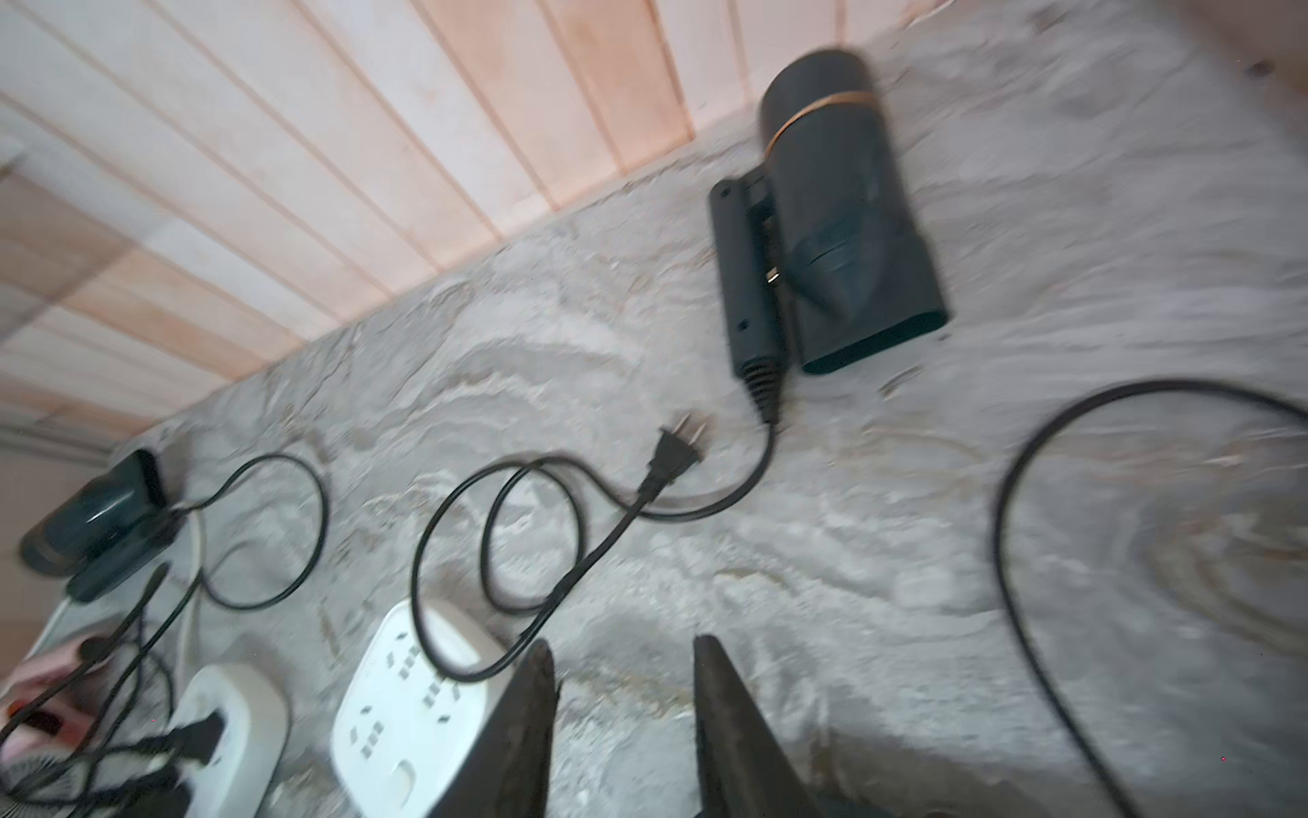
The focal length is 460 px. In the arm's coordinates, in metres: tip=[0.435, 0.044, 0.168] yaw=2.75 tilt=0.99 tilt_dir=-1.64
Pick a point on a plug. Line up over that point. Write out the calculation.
Plug: at (678, 455)
Going straight down, the gripper lands at: (768, 651)
Offset right in the picture ≈ -0.036 m
Offset up in the picture ≈ 0.093 m
Picture right, in the arm's axes = (cos(yaw), sin(yaw)) = (cos(2.75), sin(2.75)) = (-0.924, 0.382)
Picture up, in the arm's axes = (-sin(yaw), cos(yaw)) = (-0.382, -0.924)
Move = offset right * picture right + offset up * picture up = -0.036 * (-0.924, 0.382) + 0.093 * (-0.382, -0.924) = (-0.002, -0.100) m
New position = tip + move = (0.435, 0.044) + (-0.002, -0.100) = (0.433, -0.056) m
Distance to move = sqrt((-0.002)^2 + (-0.100)^2) = 0.100 m
Lined up before moving (within 0.02 m)? 0.100 >= 0.02, so no
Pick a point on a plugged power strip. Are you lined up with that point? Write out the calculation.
Plugged power strip: at (229, 688)
Going straight down, the gripper lands at: (768, 651)
Offset right in the picture ≈ -0.377 m
Offset up in the picture ≈ -0.029 m
Picture right, in the arm's axes = (cos(yaw), sin(yaw)) = (cos(2.75), sin(2.75)) = (-0.924, 0.382)
Picture up, in the arm's axes = (-sin(yaw), cos(yaw)) = (-0.382, -0.924)
Move = offset right * picture right + offset up * picture up = -0.377 * (-0.924, 0.382) + (-0.029) * (-0.382, -0.924) = (0.359, -0.117) m
New position = tip + move = (0.435, 0.044) + (0.359, -0.117) = (0.794, -0.073) m
Distance to move = sqrt(0.359^2 + (-0.117)^2) = 0.378 m
Lined up (within 0.02 m)? 0.378 >= 0.02, so no
